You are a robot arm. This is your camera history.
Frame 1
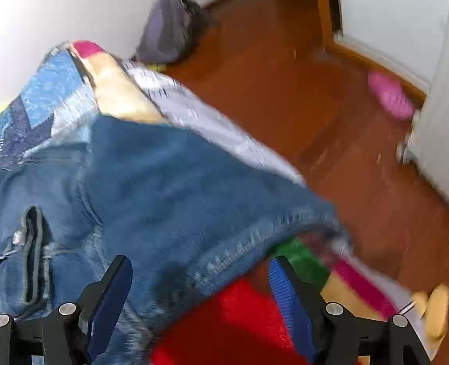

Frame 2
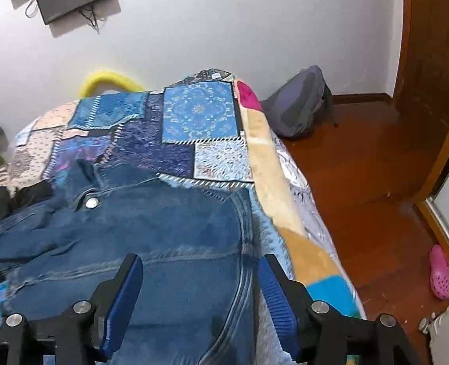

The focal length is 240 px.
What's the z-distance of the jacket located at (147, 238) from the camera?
About 11.2 in.

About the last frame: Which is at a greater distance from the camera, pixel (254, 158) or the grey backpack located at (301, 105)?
The grey backpack located at (301, 105).

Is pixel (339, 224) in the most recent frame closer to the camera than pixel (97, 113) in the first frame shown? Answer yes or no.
No.

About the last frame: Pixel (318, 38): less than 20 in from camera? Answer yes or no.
No.

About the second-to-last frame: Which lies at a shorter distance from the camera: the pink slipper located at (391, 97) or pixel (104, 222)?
Pixel (104, 222).

